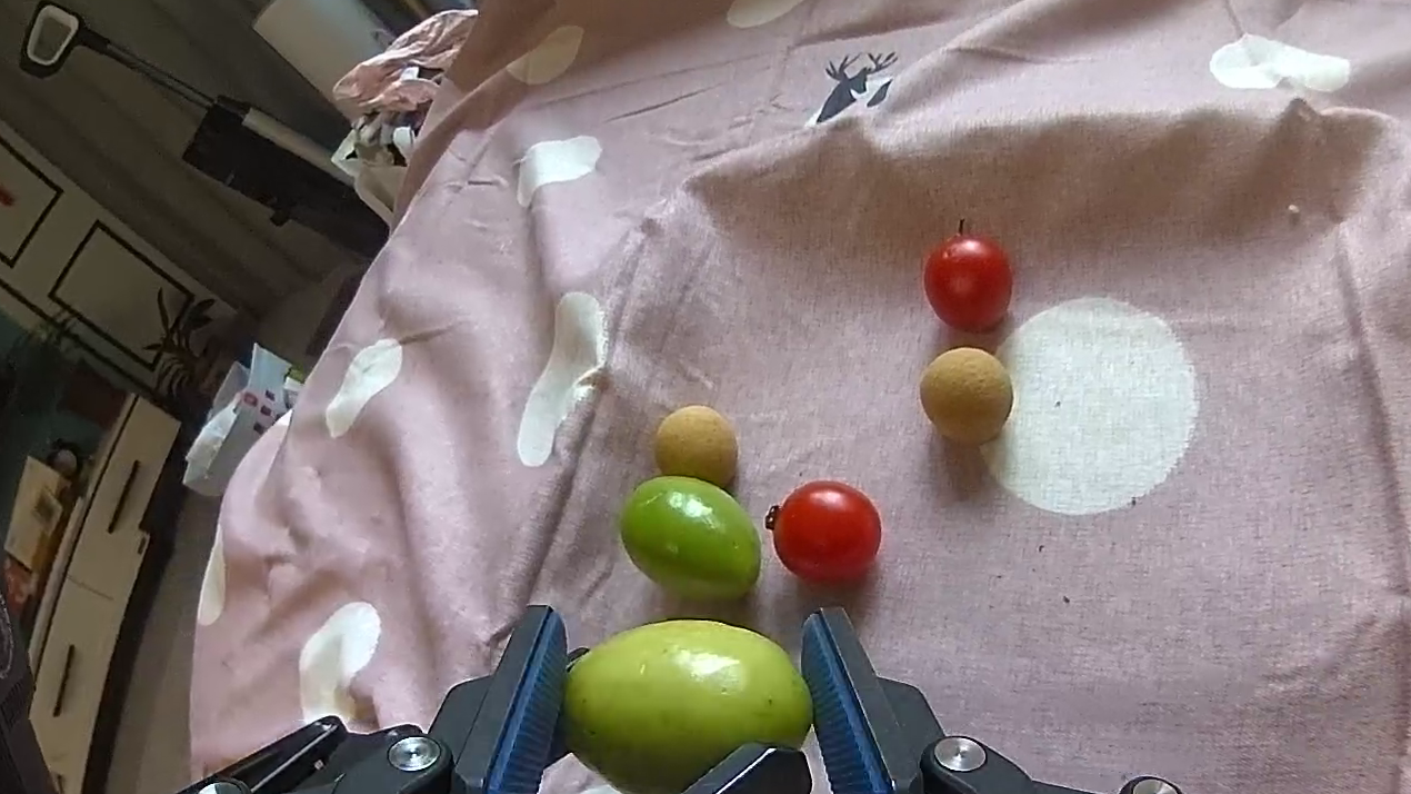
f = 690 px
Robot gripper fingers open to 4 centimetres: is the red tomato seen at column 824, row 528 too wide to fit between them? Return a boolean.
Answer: false
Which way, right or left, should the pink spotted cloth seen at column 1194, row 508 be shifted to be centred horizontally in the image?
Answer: left
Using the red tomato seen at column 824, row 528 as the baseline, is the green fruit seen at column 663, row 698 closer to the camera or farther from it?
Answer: closer
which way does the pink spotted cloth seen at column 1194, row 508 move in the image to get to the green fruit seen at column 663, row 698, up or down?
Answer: down
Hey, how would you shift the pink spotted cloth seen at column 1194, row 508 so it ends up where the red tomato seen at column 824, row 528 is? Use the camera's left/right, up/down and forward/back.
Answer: left: 9.3 centimetres, down: 0.5 centimetres, forward: 3.5 centimetres
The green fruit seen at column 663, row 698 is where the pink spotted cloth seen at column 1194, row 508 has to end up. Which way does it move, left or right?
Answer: left
